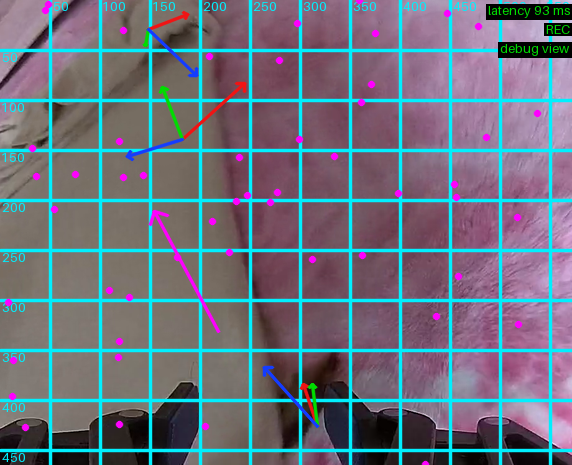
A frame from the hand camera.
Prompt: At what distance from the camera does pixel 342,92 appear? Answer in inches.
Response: Looking through the camera, pixel 342,92 is about 9.6 inches away.

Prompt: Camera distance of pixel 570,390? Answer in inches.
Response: Pixel 570,390 is at a depth of 5.2 inches.

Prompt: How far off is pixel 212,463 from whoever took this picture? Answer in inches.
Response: The distance between the lens and pixel 212,463 is 7.3 inches.

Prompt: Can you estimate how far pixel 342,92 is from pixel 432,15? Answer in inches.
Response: Pixel 342,92 lies at a distance from pixel 432,15 of about 2.8 inches.

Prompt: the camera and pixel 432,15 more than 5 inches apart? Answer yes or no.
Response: yes

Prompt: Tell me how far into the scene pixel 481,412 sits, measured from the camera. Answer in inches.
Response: Pixel 481,412 lies at roughly 5.7 inches from the camera.

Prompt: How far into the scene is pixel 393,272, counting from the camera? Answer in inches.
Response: From where the picture was taken, pixel 393,272 is about 7.4 inches away.

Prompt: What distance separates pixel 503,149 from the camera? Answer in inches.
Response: Pixel 503,149 sits 7.1 inches from the camera.

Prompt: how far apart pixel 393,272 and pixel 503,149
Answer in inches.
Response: Taking depth into account, pixel 393,272 and pixel 503,149 are 2.8 inches apart.

